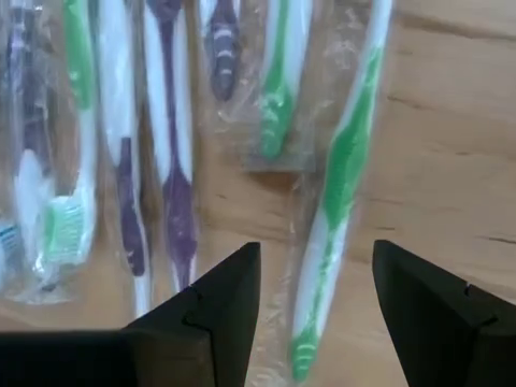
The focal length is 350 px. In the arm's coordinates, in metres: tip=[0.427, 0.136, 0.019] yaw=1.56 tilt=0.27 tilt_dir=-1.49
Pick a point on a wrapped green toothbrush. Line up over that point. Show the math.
Wrapped green toothbrush: at (331, 204)
Going straight down, the gripper lands at: (332, 228)
Offset right in the picture ~ -0.001 m
Offset up in the picture ~ 0.010 m
Picture right, in the arm's axes = (cos(yaw), sin(yaw)) = (cos(1.56), sin(1.56)) = (0.011, 1.000)
Picture up, in the arm's axes = (-sin(yaw), cos(yaw)) = (-1.000, 0.011)
Move = offset right * picture right + offset up * picture up = -0.001 * (0.011, 1.000) + 0.010 * (-1.000, 0.011) = (-0.010, -0.001) m
New position = tip + move = (0.427, 0.136) + (-0.010, -0.001) = (0.417, 0.135) m
Length of the move = sqrt((-0.010)**2 + (-0.001)**2) = 0.010 m
Lined up before moving (within 0.02 m)? 0.010 < 0.02, so yes
